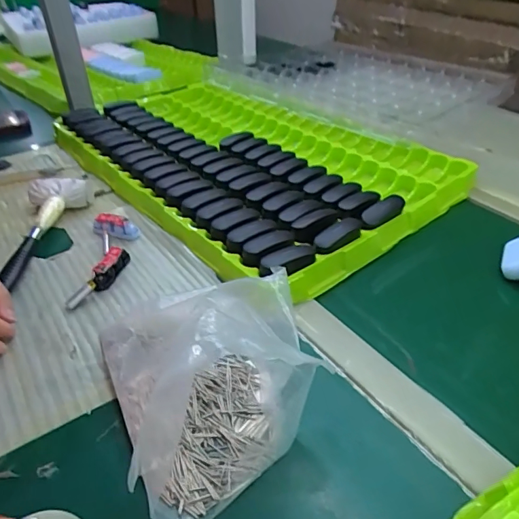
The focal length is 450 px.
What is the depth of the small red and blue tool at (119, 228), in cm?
55.6
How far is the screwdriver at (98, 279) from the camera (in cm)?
48.6
